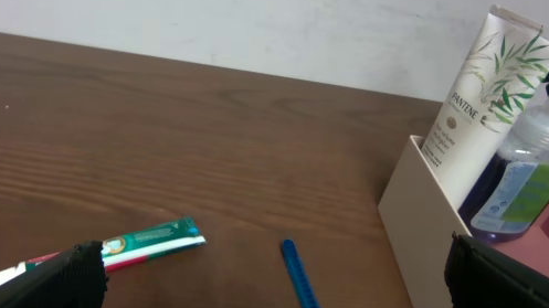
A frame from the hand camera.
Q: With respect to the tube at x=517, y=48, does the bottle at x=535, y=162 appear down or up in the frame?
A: down
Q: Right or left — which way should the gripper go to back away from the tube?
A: left
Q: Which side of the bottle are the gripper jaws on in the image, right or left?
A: left
